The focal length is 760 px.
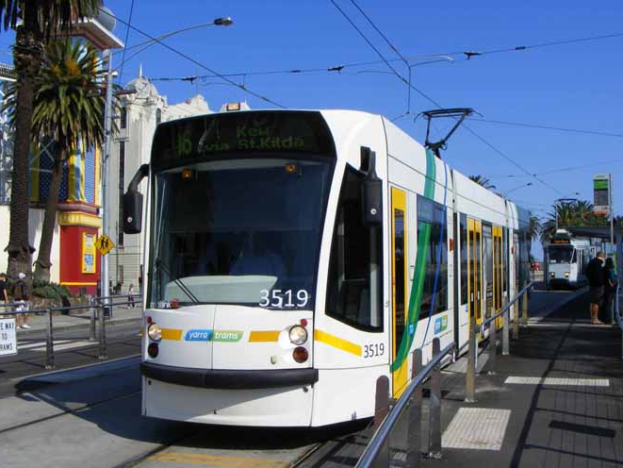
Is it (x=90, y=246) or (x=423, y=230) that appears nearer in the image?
(x=423, y=230)

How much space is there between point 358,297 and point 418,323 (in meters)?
1.89

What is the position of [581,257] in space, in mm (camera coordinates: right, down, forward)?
(16875, 1446, 47897)

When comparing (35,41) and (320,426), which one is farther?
(35,41)

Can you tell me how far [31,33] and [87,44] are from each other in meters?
11.5

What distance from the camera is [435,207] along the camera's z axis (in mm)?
10332

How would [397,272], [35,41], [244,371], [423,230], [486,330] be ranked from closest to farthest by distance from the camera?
[244,371] < [397,272] < [423,230] < [486,330] < [35,41]

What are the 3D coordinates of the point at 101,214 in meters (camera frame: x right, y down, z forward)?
(-7.74, -0.71, 28.06)

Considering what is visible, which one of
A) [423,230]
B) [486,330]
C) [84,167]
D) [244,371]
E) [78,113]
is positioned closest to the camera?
[244,371]

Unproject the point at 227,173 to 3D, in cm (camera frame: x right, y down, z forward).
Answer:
(-80, -58, 731)

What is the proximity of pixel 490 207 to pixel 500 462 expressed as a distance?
31.4ft

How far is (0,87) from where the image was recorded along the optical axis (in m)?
44.8

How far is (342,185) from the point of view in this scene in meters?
7.01

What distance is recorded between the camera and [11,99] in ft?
117

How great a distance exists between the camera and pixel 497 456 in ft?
22.3

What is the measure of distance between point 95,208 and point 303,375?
36326 mm

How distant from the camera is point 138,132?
5267cm

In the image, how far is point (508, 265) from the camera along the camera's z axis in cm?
1806

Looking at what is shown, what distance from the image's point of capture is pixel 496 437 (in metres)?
7.49

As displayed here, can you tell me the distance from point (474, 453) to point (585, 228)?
3657 centimetres

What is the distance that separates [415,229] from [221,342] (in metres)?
3.12

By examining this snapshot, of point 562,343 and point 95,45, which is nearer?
point 562,343

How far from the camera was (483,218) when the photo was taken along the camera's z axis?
48.0ft
